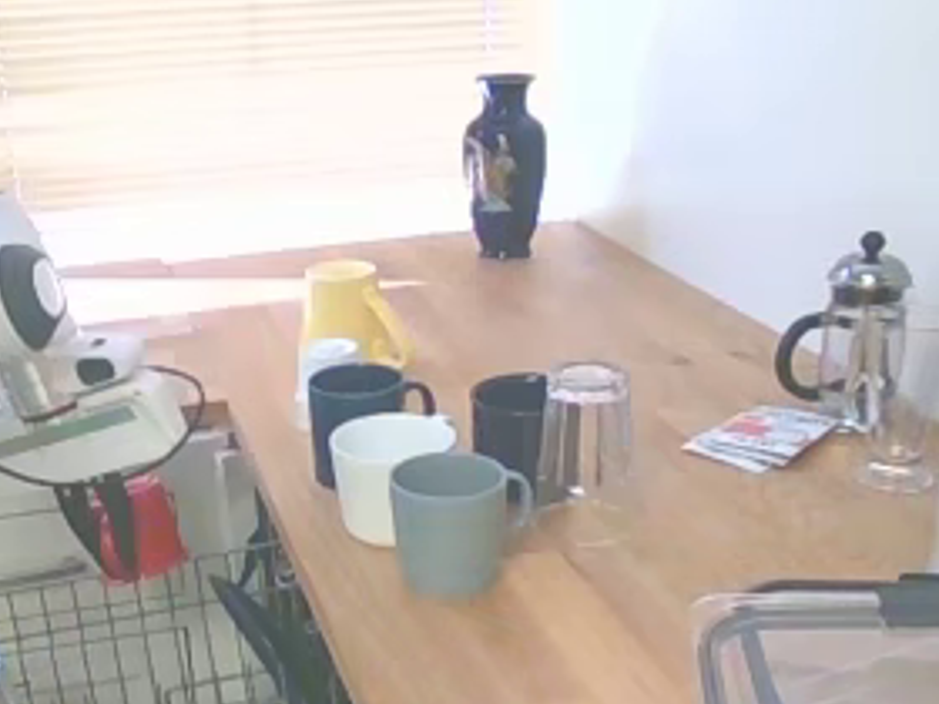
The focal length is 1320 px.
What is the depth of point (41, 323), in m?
1.01
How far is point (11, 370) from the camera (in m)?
1.09
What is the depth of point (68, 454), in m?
1.14
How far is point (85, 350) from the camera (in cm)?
110.2
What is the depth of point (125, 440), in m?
1.12
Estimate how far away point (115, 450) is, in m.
1.13
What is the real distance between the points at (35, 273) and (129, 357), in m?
0.13
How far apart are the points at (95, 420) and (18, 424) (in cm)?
6.9
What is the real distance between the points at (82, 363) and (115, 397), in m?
0.04
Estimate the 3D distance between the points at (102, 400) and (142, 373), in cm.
4.1
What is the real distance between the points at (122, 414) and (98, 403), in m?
0.02
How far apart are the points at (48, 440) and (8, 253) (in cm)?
20.0
